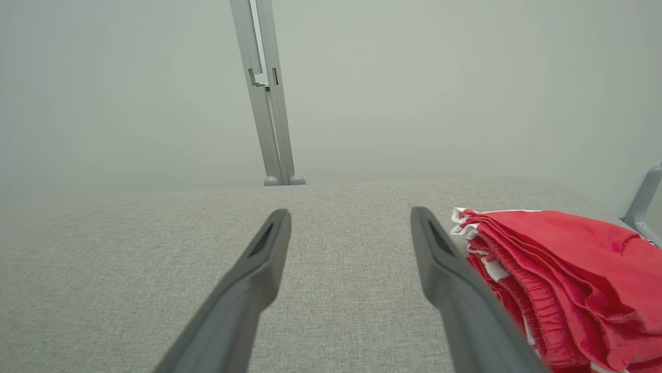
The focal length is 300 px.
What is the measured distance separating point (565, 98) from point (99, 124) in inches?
43.65

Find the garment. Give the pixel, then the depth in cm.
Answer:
[583,280], 17.3 cm

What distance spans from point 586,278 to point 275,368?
0.705 ft

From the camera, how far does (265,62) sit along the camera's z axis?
65.8cm

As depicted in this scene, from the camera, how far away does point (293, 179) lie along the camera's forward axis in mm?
791

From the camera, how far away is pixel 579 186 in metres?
0.771

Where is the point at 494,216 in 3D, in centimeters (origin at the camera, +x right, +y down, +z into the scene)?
(13.7, 2.5, 24.7)

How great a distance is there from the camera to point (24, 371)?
0.736 ft

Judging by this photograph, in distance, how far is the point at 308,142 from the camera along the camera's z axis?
74.6cm

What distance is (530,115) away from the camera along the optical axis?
2.253 feet

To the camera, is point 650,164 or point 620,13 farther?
point 650,164

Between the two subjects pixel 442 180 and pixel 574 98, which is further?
pixel 574 98

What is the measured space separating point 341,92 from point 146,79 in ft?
1.452

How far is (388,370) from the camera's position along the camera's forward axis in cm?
21.3

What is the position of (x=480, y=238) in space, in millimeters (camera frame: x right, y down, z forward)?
(131, 45, 258)

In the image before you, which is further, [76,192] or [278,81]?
[76,192]

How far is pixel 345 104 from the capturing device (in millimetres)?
695

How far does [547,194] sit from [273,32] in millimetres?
583
